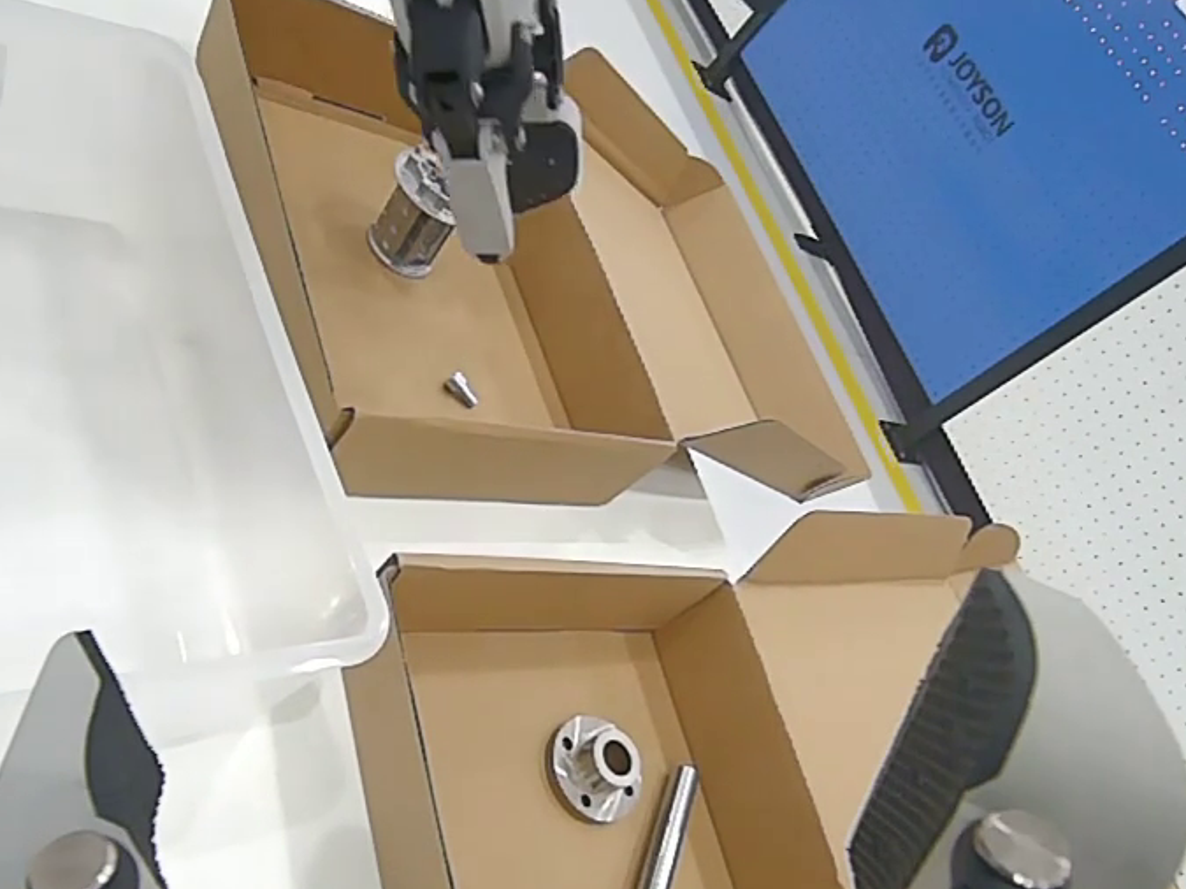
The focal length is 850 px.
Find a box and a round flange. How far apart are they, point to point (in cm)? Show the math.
Box: at (617, 317), depth: about 53.6 cm
Round flange: at (594, 761), depth: about 41.5 cm
Offset in the image plane: about 24.8 cm
Depth offset = 53.6 - 41.5 = 12.1 cm
Straight-line distance = sqrt(offset in the image plane^2 + depth offset^2) = sqrt(24.8^2 + 12.1^2) = 27.6 cm
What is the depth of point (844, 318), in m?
2.419
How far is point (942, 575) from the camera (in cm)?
55.2
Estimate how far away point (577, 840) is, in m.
0.398
